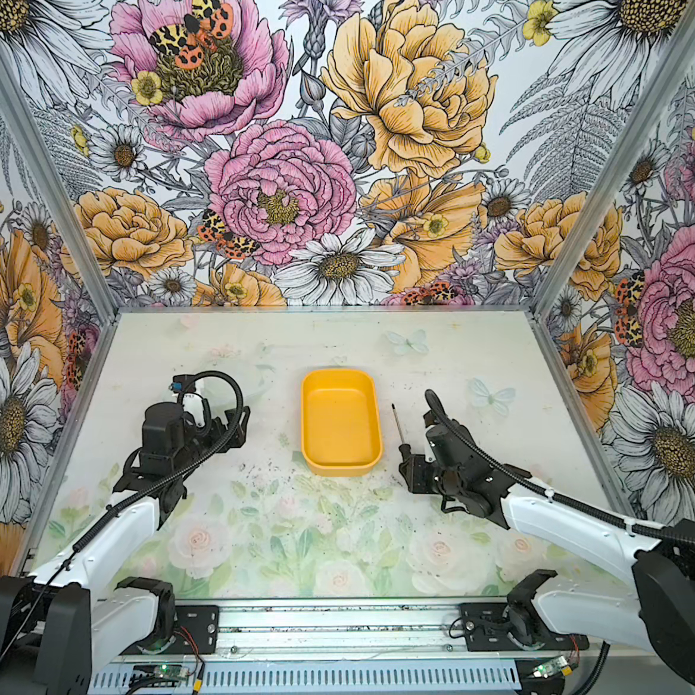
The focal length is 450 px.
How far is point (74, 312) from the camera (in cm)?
111.0
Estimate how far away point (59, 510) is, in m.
0.884
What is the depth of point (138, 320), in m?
1.240
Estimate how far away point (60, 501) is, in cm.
90.0
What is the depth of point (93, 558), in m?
0.484
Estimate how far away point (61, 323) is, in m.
1.050
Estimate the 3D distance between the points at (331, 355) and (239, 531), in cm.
47.4
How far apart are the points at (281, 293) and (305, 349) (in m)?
0.193
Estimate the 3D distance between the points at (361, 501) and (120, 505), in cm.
49.4
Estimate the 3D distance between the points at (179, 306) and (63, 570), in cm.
90.0
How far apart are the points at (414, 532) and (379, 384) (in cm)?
34.6
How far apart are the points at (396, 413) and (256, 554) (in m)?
0.398
